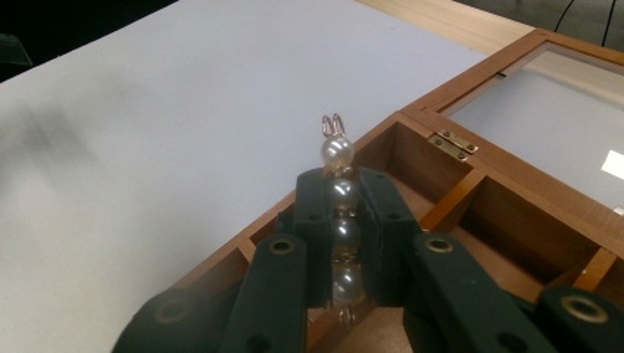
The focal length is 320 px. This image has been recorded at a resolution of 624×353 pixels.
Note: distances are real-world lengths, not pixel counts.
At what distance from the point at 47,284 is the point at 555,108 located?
0.415 m

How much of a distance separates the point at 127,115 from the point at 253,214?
20.2cm

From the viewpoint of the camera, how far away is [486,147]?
0.621 feet

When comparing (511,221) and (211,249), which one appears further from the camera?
(211,249)

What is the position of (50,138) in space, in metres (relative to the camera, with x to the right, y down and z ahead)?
(-0.273, -0.039, 0.333)

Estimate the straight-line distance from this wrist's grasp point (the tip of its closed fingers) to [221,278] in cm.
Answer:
10.1

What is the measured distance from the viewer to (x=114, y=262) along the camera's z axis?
0.773 feet

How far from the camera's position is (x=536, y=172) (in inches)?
6.91

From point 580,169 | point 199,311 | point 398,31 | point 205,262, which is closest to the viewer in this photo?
point 199,311

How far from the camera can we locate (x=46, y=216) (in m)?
0.271

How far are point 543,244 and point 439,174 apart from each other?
2.64 inches

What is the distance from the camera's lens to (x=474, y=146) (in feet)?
0.620

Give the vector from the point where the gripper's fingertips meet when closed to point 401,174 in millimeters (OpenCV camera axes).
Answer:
(58, -8, 126)

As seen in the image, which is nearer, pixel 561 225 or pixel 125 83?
pixel 561 225

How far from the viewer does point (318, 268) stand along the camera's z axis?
7.6 centimetres

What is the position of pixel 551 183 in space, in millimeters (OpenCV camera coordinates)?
(129, 4, 170)

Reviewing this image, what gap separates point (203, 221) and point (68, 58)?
1.184 ft

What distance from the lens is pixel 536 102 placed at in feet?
0.866

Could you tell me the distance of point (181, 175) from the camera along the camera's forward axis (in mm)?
276

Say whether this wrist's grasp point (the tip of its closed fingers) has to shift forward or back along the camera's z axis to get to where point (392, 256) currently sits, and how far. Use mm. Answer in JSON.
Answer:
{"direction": "back", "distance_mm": 41}

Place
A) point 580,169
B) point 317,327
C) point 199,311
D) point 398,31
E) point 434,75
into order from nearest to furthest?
point 199,311
point 317,327
point 580,169
point 434,75
point 398,31

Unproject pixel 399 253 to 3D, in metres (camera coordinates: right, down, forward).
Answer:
(0.019, 0.017, 0.071)

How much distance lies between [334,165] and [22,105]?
1.500ft

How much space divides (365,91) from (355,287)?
9.89 inches

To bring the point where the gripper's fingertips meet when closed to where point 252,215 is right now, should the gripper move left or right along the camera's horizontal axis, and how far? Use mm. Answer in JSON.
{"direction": "left", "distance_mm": 53}

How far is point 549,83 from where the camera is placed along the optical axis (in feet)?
0.899
